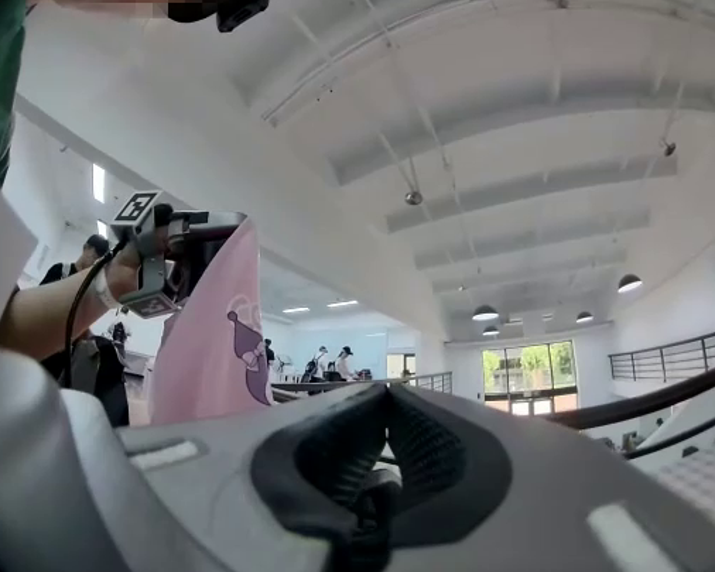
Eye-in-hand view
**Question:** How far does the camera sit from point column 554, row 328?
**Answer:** 563.8 centimetres

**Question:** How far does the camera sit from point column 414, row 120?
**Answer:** 215.2 centimetres

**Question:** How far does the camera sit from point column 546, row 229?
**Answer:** 363.6 centimetres

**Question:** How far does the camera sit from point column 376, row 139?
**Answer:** 249.0 centimetres

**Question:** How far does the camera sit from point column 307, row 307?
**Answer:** 749.2 centimetres

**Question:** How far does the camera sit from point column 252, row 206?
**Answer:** 203.8 centimetres

